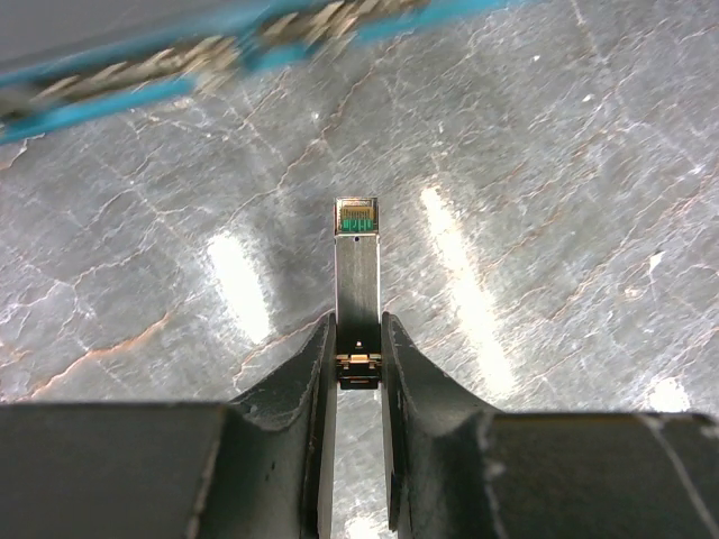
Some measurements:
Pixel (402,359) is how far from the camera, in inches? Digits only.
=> 4.0
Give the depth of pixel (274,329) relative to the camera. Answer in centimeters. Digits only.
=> 16.8
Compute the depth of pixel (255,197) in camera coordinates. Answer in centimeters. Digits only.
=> 16.1
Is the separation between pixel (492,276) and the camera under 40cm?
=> yep
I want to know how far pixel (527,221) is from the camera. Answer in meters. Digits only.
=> 0.174
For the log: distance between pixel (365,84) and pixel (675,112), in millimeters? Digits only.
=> 126
